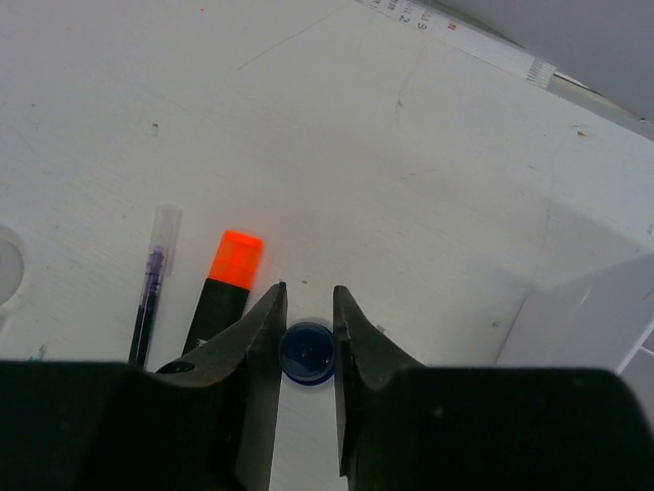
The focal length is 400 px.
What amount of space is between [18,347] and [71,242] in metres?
0.069

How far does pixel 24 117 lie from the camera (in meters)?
0.277

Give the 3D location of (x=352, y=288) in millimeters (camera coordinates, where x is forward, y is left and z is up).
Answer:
(255, -16, -24)

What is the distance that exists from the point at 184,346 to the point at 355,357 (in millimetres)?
181

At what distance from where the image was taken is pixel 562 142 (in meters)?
0.286

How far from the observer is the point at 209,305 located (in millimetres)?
236

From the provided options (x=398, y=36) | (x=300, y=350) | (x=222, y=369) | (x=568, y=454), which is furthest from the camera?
(x=398, y=36)

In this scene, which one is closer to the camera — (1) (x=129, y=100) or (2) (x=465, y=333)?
(2) (x=465, y=333)

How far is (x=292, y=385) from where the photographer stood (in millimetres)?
239

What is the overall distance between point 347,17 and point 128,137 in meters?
0.187

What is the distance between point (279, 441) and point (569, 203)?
0.809 ft

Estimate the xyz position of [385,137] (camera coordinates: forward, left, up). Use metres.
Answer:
(0.282, -0.041, 0.080)

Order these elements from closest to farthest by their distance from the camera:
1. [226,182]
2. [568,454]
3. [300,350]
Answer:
[568,454] < [300,350] < [226,182]

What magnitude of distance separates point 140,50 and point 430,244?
25.4cm

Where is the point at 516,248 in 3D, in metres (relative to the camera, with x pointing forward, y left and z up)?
(0.265, -0.126, 0.002)

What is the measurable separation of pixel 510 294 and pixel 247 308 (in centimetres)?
16.8

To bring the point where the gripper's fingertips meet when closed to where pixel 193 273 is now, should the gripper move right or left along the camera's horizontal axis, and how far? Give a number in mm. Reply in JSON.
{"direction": "left", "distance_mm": 79}

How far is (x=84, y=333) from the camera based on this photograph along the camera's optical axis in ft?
0.795

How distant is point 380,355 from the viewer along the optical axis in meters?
0.085

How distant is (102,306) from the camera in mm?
247

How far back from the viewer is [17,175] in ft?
0.873

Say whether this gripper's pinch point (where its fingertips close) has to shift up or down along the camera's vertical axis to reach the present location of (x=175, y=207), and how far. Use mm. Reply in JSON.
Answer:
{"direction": "up", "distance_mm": 46}

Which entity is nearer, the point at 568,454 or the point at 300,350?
the point at 568,454

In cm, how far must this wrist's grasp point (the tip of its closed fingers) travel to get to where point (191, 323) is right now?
11.9

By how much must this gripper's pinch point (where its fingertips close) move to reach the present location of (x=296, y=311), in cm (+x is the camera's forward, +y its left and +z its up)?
(10.1, 1.3, -2.1)

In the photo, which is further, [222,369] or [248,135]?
[248,135]

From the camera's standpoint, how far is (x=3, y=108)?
0.278m
